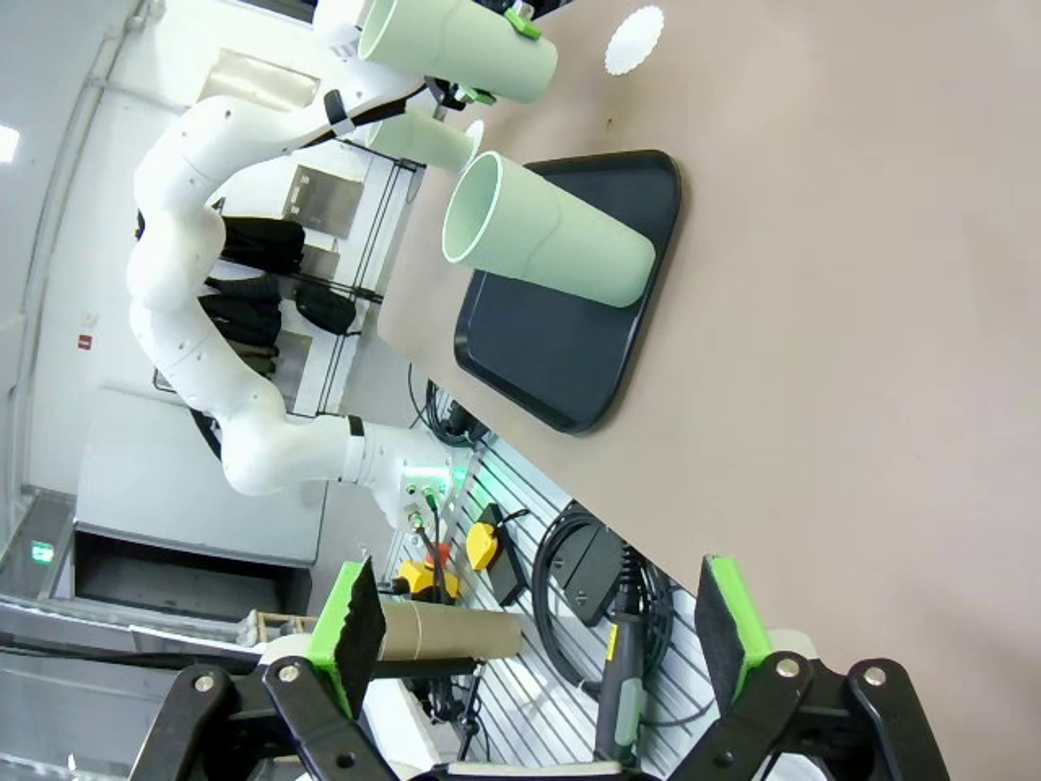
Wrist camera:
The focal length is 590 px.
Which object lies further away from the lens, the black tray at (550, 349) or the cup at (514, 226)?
the black tray
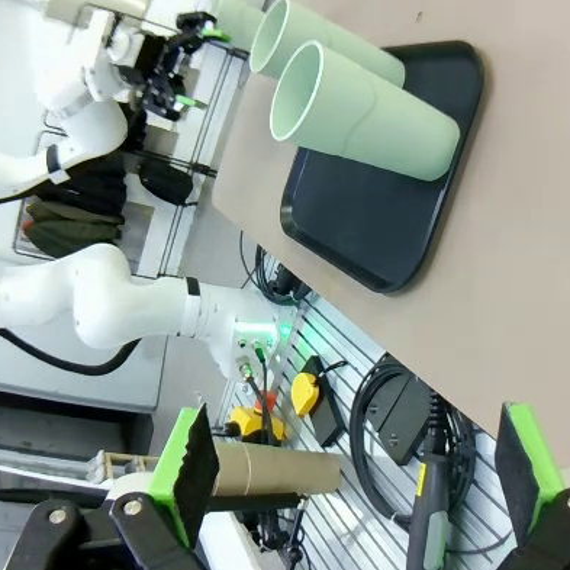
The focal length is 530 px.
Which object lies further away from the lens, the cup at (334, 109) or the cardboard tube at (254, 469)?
the cardboard tube
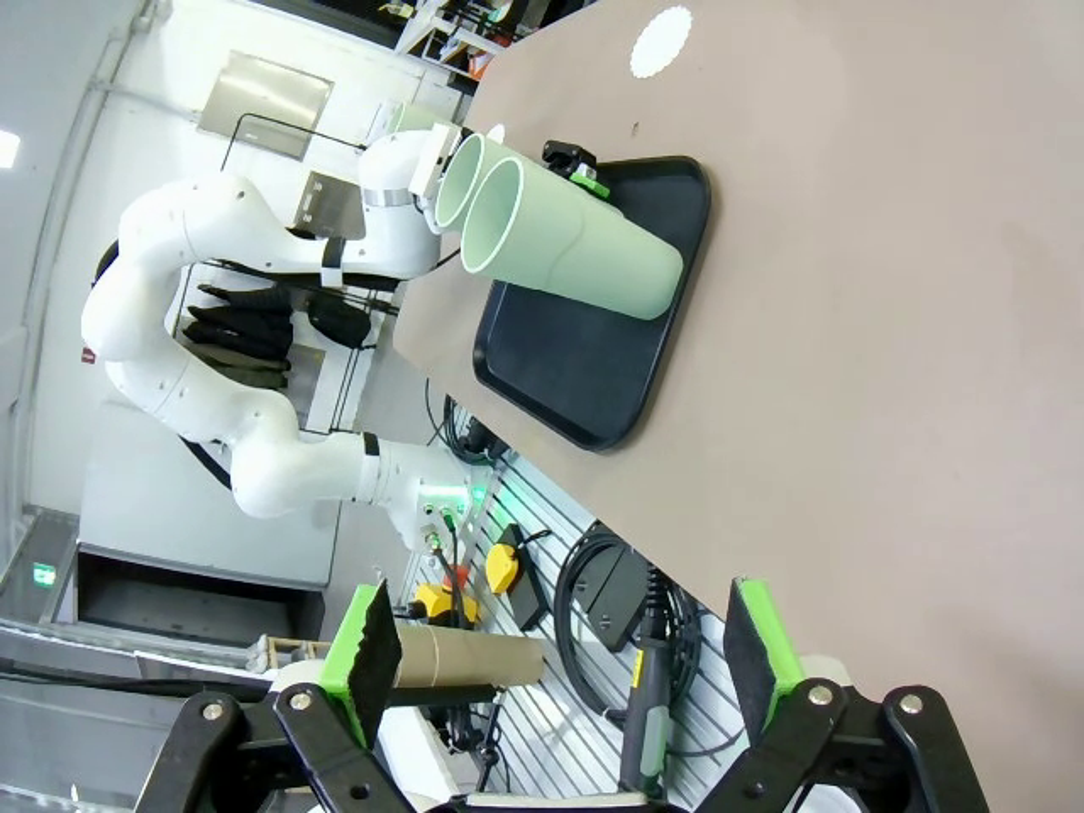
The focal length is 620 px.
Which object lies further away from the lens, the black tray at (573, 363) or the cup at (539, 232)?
the black tray
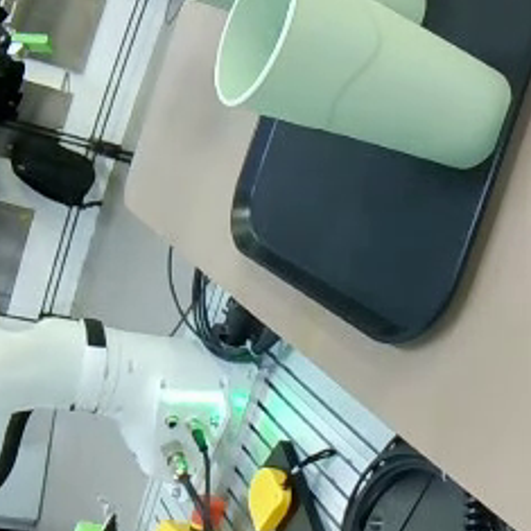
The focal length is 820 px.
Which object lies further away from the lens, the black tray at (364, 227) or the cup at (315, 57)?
the black tray
